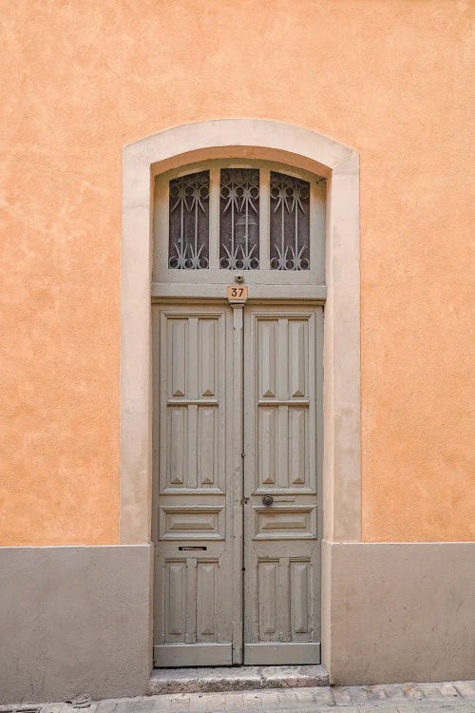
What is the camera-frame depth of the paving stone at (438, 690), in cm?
540.2
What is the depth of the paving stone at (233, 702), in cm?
528.5
